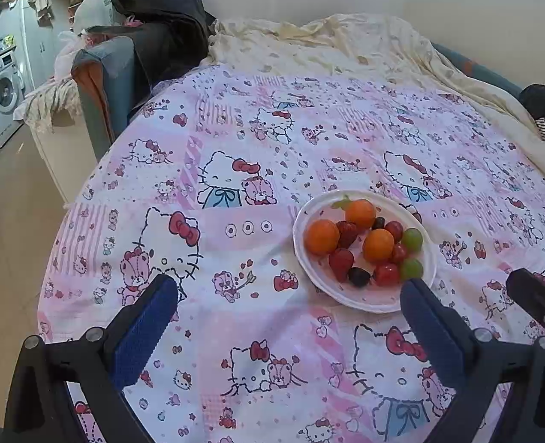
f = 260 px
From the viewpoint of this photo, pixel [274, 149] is 45.6cm away.
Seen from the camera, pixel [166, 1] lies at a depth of 76.3cm.
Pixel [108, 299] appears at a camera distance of 23.5cm.
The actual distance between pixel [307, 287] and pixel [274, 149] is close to 26.7cm.
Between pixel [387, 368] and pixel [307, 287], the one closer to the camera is pixel [387, 368].
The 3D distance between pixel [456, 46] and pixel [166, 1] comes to 148.5cm.
